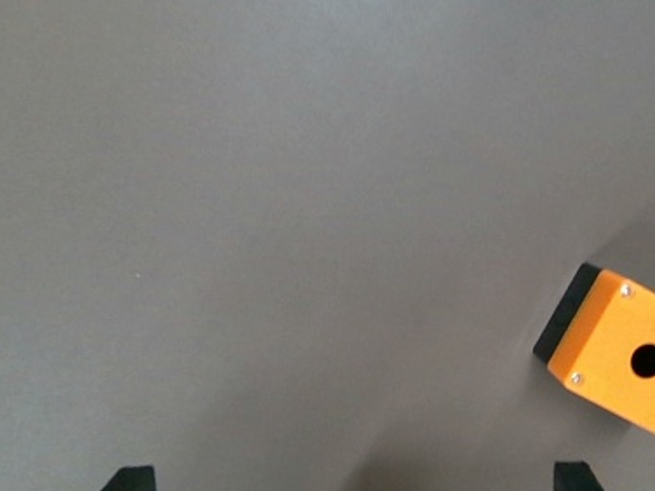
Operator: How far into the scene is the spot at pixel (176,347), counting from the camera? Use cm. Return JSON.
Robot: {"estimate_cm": 44}
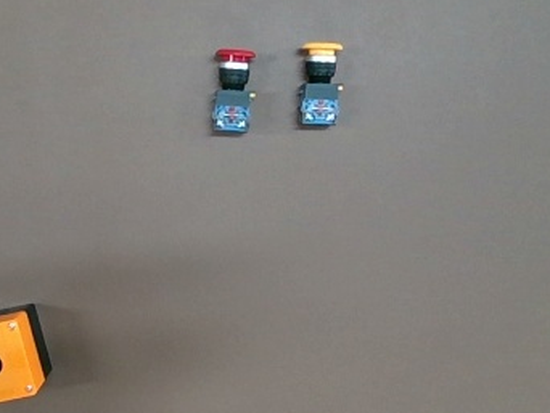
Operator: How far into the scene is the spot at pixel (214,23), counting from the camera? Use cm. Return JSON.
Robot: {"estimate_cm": 61}
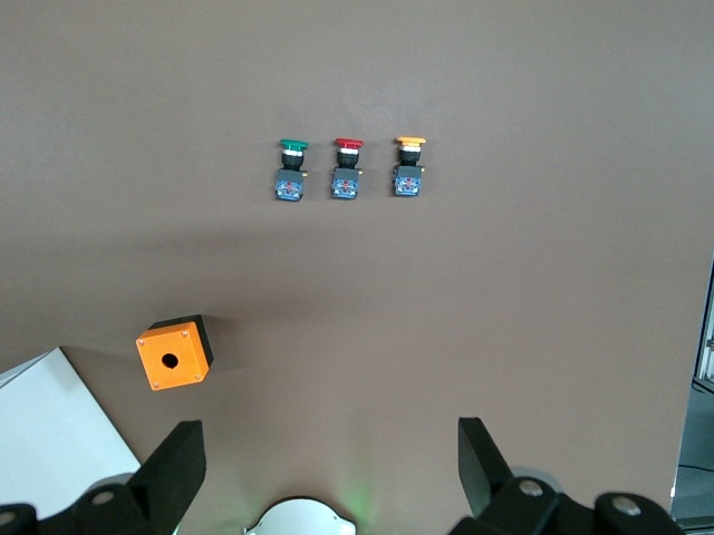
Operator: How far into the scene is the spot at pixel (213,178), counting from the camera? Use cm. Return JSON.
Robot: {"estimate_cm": 59}
